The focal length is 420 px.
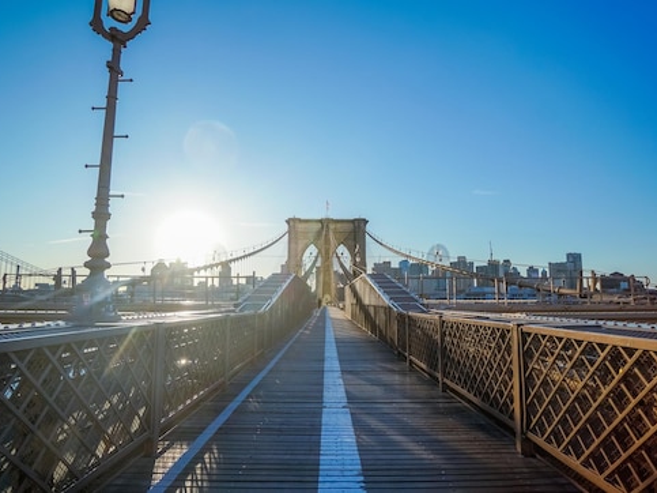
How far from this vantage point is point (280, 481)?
10.9 feet

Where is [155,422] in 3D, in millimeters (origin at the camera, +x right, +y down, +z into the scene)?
(-1599, 1641, 3955)

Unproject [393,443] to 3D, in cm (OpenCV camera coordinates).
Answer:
(65, 195, 415)

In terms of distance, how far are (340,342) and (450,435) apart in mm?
9425

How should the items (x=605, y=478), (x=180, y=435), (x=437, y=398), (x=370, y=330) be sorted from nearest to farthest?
1. (x=605, y=478)
2. (x=180, y=435)
3. (x=437, y=398)
4. (x=370, y=330)

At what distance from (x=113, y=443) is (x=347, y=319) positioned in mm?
24168

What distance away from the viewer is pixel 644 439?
7.89 ft

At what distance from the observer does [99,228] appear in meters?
4.77

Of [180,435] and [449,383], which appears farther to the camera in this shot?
[449,383]

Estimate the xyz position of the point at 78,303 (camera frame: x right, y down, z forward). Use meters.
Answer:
(-2.53, 0.58, 4.34)

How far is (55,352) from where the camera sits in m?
2.64

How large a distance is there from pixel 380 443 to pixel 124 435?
2327 mm

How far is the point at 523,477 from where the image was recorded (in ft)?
10.8

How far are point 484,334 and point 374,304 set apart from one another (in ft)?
32.3

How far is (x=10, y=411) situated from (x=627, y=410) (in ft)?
11.7

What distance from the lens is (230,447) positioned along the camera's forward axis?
13.3 feet

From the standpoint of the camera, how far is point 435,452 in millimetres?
3896

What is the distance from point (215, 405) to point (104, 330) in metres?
2.91

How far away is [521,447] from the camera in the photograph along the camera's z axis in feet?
12.4

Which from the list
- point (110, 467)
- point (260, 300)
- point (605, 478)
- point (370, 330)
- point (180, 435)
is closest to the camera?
point (605, 478)

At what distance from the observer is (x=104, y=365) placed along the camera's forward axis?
126 inches

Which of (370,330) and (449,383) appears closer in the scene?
(449,383)

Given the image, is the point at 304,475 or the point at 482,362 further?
the point at 482,362
